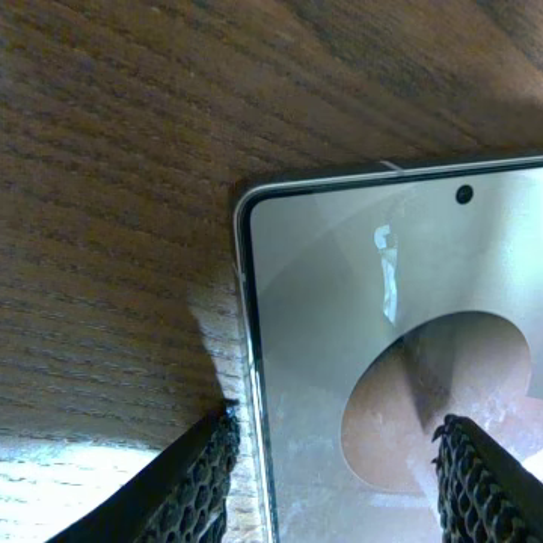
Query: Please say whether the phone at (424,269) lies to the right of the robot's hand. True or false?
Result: True
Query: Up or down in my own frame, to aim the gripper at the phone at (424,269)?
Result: Up
